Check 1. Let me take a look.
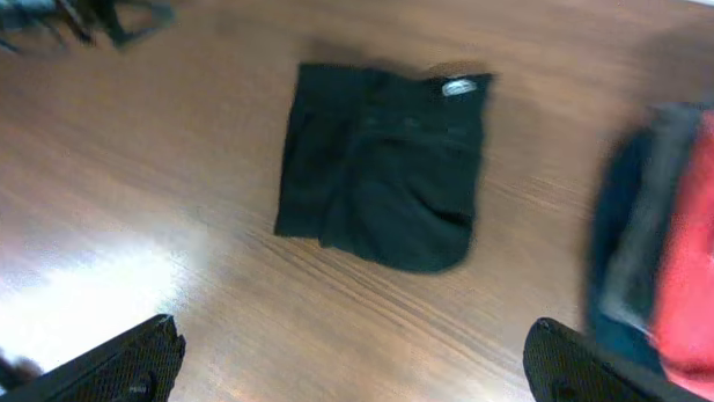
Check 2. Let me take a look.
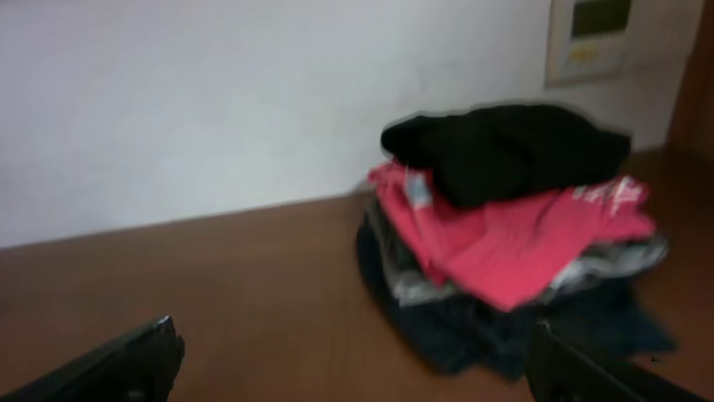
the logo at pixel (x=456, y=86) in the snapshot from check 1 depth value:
15 inches
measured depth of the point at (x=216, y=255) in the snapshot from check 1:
19 inches
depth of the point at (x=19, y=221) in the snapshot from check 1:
22 inches
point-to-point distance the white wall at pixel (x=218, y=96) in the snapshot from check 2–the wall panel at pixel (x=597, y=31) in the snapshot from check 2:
22 inches
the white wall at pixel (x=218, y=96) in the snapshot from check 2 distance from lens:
22 inches
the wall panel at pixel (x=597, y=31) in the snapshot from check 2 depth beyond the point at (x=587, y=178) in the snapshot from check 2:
7 inches
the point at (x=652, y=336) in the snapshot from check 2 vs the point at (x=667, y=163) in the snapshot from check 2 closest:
the point at (x=652, y=336) in the snapshot from check 2
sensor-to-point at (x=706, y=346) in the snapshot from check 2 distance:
12 inches
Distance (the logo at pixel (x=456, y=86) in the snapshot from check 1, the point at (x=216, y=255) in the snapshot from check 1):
14 inches
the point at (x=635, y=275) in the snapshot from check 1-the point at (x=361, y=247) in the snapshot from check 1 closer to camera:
the point at (x=635, y=275) in the snapshot from check 1
